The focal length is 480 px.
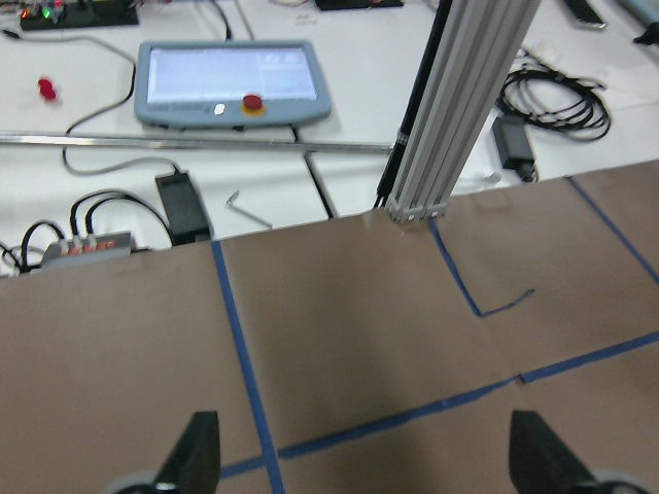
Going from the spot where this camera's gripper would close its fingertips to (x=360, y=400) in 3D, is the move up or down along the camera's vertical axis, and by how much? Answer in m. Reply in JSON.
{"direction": "down", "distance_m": 0.082}

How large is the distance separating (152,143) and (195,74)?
180 millimetres

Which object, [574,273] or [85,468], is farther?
[574,273]

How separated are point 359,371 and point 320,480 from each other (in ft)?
0.337

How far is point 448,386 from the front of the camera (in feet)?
1.501

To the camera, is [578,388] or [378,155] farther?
[378,155]

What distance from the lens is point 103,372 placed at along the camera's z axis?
1.391ft

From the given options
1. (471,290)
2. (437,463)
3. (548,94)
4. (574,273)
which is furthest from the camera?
(548,94)

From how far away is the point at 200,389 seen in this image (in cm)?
42.6

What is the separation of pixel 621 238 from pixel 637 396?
0.214 m

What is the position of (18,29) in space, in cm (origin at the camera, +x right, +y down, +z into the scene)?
(-54.4, -38.1, 82.1)

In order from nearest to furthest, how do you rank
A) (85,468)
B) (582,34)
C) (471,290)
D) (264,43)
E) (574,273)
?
1. (85,468)
2. (471,290)
3. (574,273)
4. (264,43)
5. (582,34)

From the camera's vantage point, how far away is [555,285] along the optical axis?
0.545m

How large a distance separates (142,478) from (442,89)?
404mm

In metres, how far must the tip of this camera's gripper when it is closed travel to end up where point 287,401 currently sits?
0.286

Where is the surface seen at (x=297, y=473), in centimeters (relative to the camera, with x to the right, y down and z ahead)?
(-2.9, 18.7, 39.6)

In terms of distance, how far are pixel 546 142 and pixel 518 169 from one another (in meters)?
0.117

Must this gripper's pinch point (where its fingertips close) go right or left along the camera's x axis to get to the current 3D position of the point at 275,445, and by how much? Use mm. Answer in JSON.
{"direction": "left", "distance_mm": 61}

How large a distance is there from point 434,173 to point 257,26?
2.013ft

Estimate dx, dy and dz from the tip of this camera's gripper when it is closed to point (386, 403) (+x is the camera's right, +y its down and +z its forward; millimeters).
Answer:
(38, 85, 280)

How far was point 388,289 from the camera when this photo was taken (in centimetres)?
51.1

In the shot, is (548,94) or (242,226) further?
(548,94)

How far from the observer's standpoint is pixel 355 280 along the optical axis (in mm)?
513

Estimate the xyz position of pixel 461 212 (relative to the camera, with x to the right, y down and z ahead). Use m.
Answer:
(0.160, -0.045, 0.590)

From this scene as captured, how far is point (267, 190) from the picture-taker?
667 millimetres

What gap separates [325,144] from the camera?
0.711m

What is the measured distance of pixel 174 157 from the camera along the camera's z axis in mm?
680
